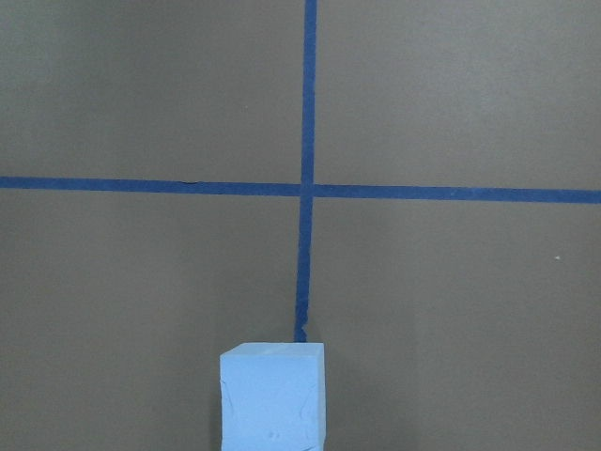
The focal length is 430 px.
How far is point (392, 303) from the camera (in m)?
0.31
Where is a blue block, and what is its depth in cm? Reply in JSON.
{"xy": [272, 381], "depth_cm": 24.5}
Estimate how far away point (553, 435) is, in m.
0.28
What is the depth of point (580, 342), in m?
0.29
